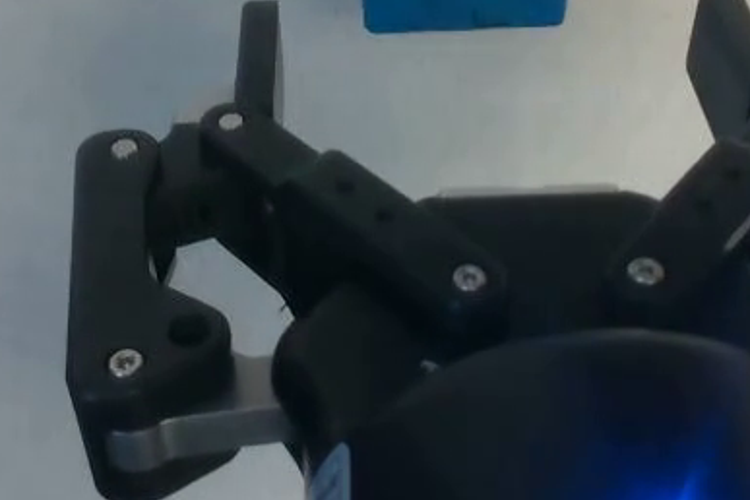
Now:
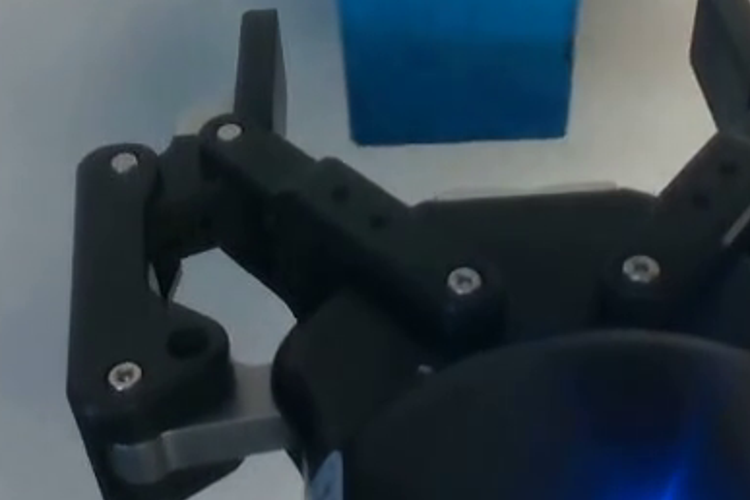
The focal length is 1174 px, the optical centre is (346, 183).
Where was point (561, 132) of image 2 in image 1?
[559, 20]
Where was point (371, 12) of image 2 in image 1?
out of view
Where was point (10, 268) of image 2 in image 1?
[34, 181]
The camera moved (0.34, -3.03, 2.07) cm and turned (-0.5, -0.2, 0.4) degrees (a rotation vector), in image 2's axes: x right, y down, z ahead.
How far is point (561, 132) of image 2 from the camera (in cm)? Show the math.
Same point in image 1: (559, 20)
Lens distortion: small
Without the rotation = (559, 20) rotated by (0.5, 0.2, -0.4) degrees = (562, 8)
Parallax in y = 8 - 132 = -124 px
Pixels from centre = 8 - 183 = -175 px
Depth = (focal length · move down - pixels from centre · move ahead) / parallax = (1174 · (-3.03) - (-175) · 2.07) / (-124) = (-3557.22 - (-362.25)) / (-124) = -3194.97 / (-124) = 25.8 cm
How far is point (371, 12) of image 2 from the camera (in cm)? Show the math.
Same point in image 1: out of view, so can't triangulate
Depth by eye ≈ 24.0 cm
